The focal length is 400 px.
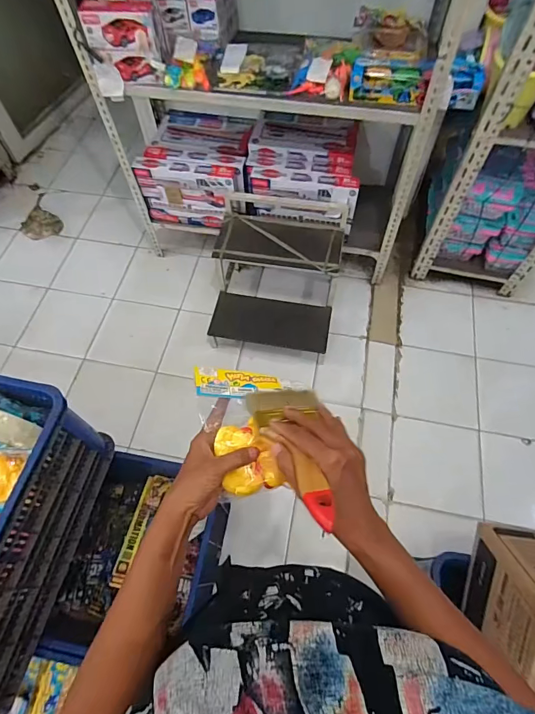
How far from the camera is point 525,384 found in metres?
1.548

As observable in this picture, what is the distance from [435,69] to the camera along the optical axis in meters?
0.981

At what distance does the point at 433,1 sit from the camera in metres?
1.176

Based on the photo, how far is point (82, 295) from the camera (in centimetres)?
167.9

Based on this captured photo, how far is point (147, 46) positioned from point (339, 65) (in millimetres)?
524

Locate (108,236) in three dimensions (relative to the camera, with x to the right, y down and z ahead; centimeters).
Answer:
(-73.9, -55.8, 183.3)

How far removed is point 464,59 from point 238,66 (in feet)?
2.242

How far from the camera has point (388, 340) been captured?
1.575m

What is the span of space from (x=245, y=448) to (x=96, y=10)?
120.3cm

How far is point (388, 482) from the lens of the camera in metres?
1.321

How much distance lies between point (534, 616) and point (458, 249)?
4.170 feet

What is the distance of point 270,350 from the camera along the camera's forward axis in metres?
1.525

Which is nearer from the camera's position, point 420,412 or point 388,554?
point 388,554

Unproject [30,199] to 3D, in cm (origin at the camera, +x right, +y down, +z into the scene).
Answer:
(-116.9, -77.7, 194.8)

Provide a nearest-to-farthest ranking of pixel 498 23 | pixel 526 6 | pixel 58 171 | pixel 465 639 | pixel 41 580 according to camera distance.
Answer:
pixel 465 639 → pixel 41 580 → pixel 526 6 → pixel 498 23 → pixel 58 171

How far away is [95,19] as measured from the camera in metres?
1.017

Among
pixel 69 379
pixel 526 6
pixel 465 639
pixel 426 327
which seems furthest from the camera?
pixel 426 327

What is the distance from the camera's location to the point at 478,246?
152.1 centimetres

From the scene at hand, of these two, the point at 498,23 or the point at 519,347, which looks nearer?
the point at 498,23

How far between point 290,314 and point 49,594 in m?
1.087

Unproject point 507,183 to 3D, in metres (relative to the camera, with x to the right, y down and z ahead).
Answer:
(0.798, -0.576, 1.312)

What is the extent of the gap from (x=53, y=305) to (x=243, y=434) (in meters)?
1.535
